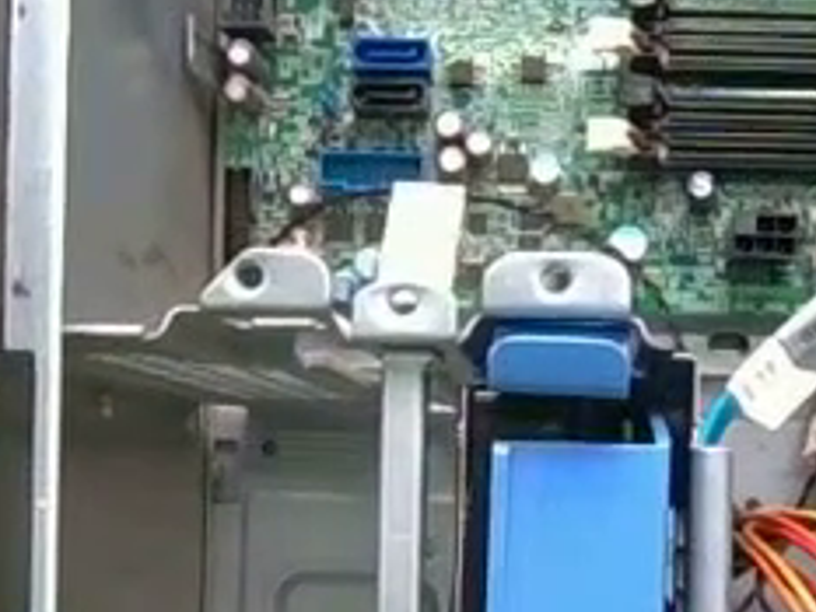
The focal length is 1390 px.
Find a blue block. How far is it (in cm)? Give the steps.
Location: (576, 508)
Endpoints: (487, 551), (665, 557)
Size in pixels = sqrt((665 - 487)^2 + (557 - 551)^2) = 178 px
Real size: about 2.1 cm
Distance from the camera = focal length * real size / size in pixels = 1390 * 2.1 / 178 = 16.4 cm
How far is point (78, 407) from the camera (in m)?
0.23
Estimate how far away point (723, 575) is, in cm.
17.5
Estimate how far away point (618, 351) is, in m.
0.16
